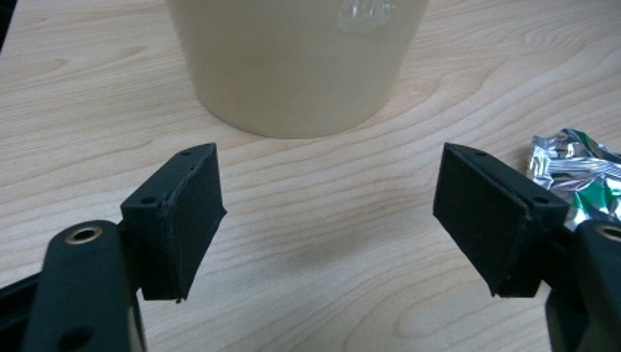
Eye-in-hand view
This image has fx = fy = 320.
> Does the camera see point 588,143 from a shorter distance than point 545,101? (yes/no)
Yes.
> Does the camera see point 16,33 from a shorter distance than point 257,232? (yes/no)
No.
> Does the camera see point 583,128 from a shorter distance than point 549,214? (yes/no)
No.
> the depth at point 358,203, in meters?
0.154 m.
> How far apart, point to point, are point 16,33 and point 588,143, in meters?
0.369 m.
